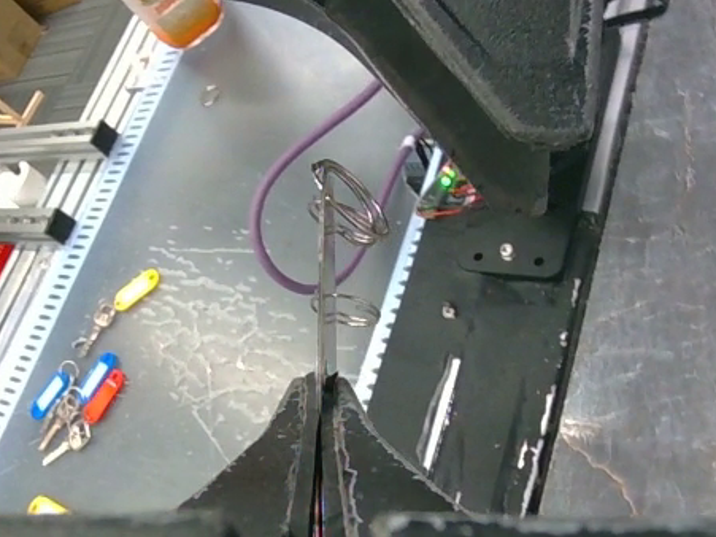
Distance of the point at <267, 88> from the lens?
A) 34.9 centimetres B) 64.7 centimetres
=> B
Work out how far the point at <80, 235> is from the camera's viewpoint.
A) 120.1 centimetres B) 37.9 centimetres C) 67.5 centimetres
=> C
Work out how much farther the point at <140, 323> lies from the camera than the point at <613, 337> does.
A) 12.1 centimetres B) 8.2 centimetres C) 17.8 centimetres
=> C
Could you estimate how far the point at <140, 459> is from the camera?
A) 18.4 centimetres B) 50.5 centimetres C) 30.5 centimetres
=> B
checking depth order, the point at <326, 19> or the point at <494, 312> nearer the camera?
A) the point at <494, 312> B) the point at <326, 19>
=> B
